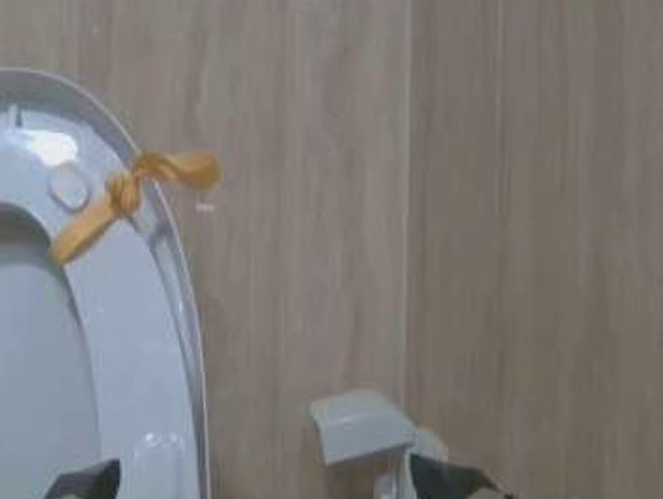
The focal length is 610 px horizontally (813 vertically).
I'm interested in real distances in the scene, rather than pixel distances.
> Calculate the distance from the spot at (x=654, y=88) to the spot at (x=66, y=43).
67.4 cm.
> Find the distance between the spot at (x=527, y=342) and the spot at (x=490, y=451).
10.8 cm.
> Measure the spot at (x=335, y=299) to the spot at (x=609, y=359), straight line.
43.6 cm.
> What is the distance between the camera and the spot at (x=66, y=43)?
77.2 cm.
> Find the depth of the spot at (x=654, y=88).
43.9 cm.
